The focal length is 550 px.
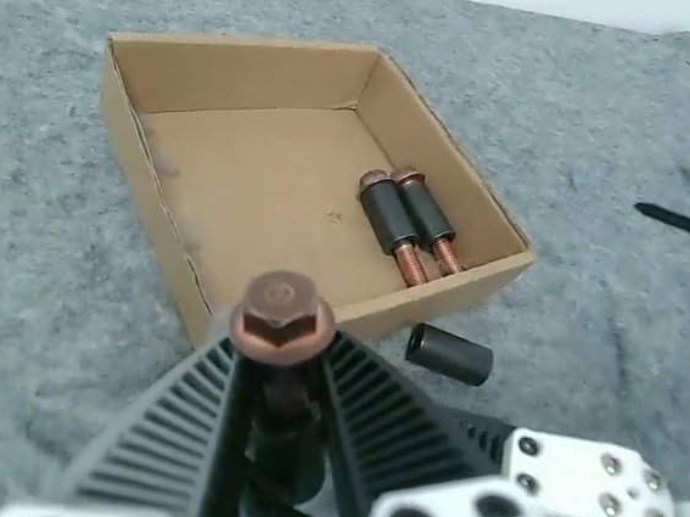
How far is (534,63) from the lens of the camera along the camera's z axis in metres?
0.447

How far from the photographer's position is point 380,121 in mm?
316

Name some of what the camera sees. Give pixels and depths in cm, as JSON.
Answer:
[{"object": "smooth black cylindrical sleeve", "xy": [290, 451], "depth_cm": 12.3}, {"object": "loose sleeve", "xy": [447, 353], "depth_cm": 23.0}, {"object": "copper-coloured bolt", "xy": [282, 315], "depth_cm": 10.1}, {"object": "shallow open cardboard box", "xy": [259, 179], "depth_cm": 26.9}]

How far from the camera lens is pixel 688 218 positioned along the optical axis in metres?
0.366

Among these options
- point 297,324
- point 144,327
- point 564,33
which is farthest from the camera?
point 564,33

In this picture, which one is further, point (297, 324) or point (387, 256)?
point (387, 256)

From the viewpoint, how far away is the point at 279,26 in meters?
0.364

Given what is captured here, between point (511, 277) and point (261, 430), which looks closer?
point (261, 430)

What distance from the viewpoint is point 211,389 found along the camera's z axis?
9.8 cm

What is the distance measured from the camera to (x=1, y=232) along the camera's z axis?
8.24 inches

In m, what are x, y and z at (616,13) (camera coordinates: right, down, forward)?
(0.270, -0.243, 0.559)

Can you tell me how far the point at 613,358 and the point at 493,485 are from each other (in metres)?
0.224

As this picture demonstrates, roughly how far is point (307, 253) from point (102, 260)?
0.281 ft

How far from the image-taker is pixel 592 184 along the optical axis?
1.183 feet

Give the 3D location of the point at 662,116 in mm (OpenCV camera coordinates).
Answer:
(259, -116, 459)

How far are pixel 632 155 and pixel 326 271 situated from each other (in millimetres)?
276

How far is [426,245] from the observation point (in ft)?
0.887
